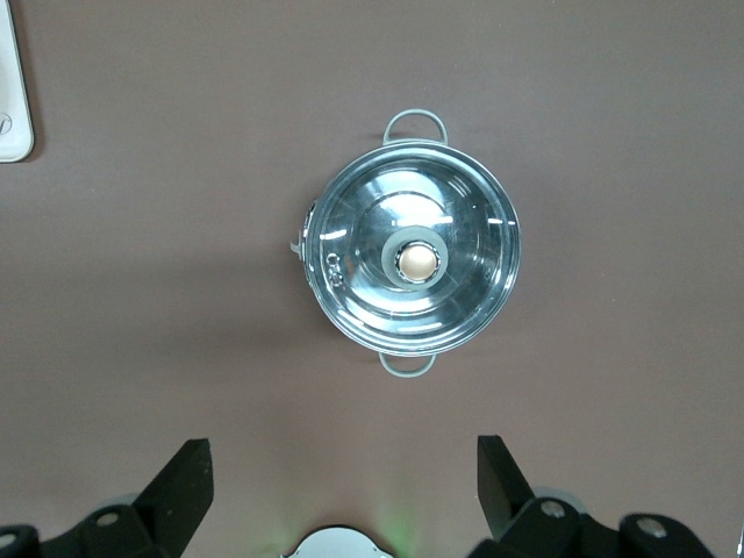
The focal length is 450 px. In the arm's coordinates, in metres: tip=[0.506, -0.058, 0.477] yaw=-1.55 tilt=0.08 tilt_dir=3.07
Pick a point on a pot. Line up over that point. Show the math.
Pot: pixel (407, 247)
Spot straight below the gripper: (365, 264)
Gap right in the image ≈ 0.046 m
Gap up in the image ≈ 0.034 m
Image right, in the arm's axes = (cos(yaw), sin(yaw)) = (cos(-1.55), sin(-1.55)) = (0.021, -1.000)
Image up, in the arm's axes = (-sin(yaw), cos(yaw)) = (1.000, 0.021)
Move = gap right * image right + gap up * image up = 0.046 * (0.021, -1.000) + 0.034 * (1.000, 0.021) = (0.035, -0.045) m
Target = tip + move = (0.506, -0.058) + (0.035, -0.045) = (0.541, -0.103) m
Distance to move = sqrt(0.035^2 + (-0.045)^2) = 0.057 m
Already lined up (within 0.02 m)? 0.057 >= 0.02, so no
